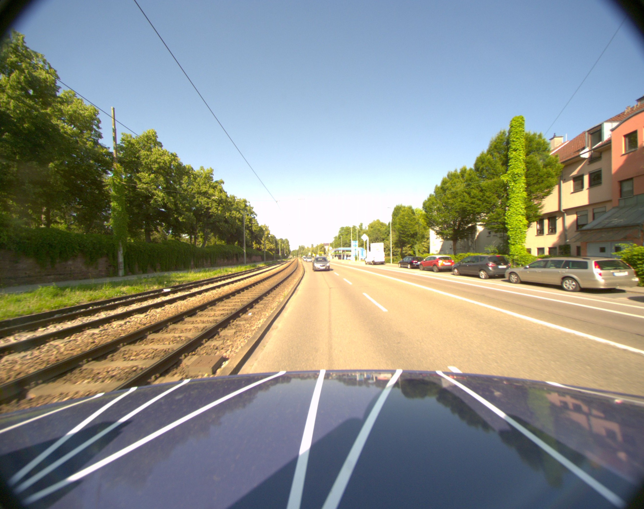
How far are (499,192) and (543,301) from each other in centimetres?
1256

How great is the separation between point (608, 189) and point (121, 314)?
27.9 meters

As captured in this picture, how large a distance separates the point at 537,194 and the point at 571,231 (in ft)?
16.5

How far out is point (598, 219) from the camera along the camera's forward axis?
14.7 metres

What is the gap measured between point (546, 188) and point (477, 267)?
25.9 ft

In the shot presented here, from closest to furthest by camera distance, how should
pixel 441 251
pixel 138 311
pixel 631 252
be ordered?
pixel 138 311, pixel 631 252, pixel 441 251

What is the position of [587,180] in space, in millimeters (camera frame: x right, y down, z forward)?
(19445, -5639, 16627)

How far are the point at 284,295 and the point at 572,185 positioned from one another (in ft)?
78.3

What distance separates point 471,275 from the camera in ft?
53.3

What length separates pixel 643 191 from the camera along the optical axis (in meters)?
13.1

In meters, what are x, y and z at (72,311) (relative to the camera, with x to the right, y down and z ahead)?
(-7.75, 1.67, 6.99)

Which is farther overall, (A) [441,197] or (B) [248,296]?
(A) [441,197]

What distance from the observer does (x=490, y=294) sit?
9.34 meters

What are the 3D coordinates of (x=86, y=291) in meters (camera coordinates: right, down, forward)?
(-9.72, 1.39, 9.27)

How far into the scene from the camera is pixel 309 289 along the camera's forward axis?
38.2 feet

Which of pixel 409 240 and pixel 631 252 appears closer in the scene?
pixel 631 252

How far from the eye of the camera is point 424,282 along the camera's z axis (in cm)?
1348

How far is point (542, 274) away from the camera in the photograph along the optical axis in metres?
11.0

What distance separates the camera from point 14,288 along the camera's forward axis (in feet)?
37.2

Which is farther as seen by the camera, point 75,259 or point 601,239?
point 75,259

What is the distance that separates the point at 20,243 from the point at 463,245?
133ft

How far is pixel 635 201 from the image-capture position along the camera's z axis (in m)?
13.4

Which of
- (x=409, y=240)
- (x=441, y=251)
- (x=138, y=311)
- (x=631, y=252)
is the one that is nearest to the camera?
(x=138, y=311)
